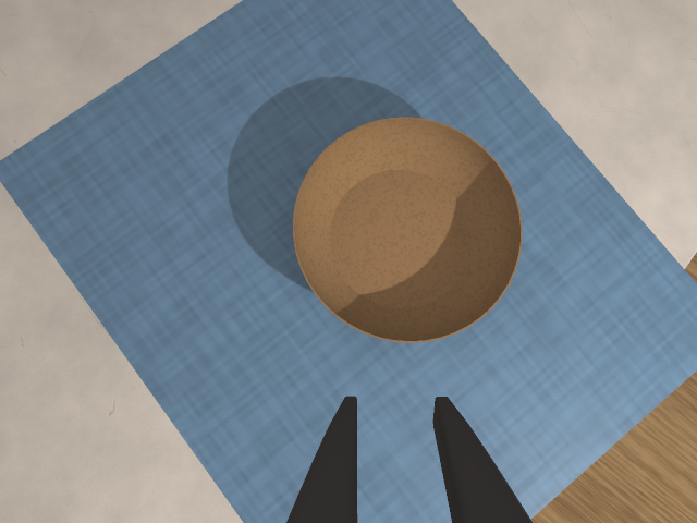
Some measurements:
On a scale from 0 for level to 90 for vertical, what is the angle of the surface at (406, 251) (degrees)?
0°
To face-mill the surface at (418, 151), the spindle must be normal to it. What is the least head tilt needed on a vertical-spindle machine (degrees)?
47°
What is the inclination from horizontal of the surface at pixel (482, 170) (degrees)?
67°
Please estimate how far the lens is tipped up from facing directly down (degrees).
9°
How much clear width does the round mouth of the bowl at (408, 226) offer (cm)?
13.9 cm
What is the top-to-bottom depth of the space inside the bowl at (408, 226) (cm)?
3.5 cm
